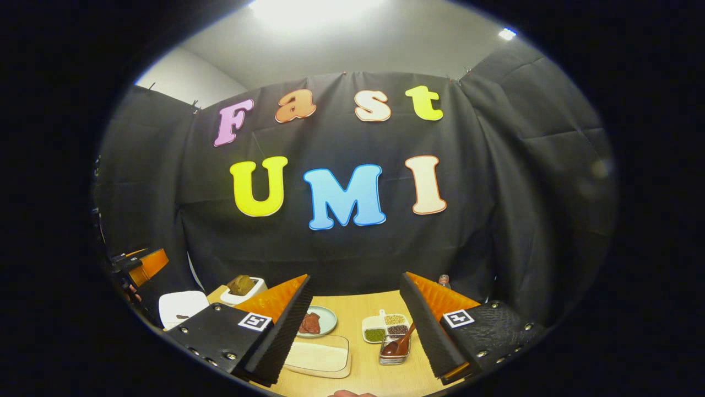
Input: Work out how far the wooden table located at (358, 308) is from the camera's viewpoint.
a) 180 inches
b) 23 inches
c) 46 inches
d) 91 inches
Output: b) 23 inches
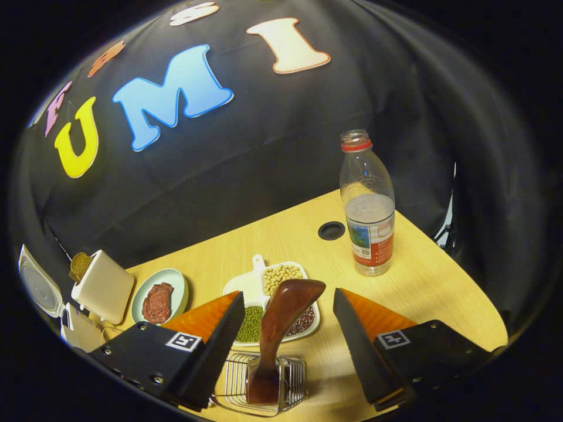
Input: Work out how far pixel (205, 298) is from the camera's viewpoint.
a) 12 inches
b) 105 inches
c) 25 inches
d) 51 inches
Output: a) 12 inches
